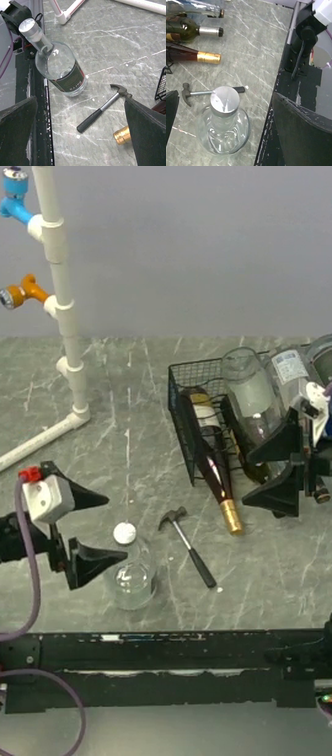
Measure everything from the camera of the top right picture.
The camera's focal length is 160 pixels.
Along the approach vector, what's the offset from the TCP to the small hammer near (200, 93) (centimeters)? Roughly 15.7cm
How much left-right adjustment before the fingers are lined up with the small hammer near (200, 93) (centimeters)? Left by 7.9cm
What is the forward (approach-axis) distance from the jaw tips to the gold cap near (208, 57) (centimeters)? Roughly 24.1cm
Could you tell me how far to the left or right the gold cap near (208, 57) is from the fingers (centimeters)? Left by 5.9cm
